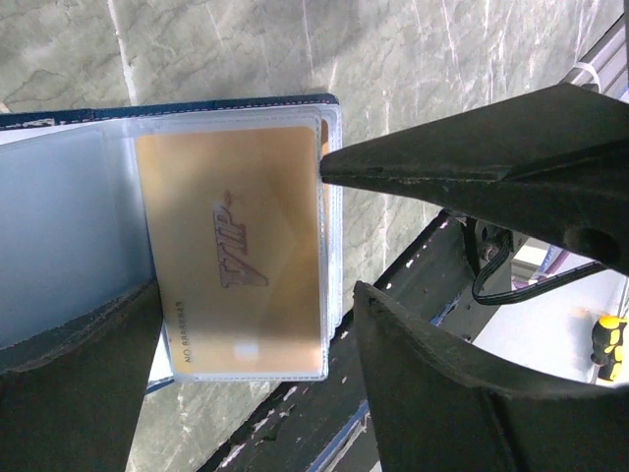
If this image were displayed mirrored, would the part of the card holder located at (x=32, y=218) show up on the left or right half?
right
Swinging the camera right or left: which one points it more away from the card holder located at (x=32, y=218)?
right
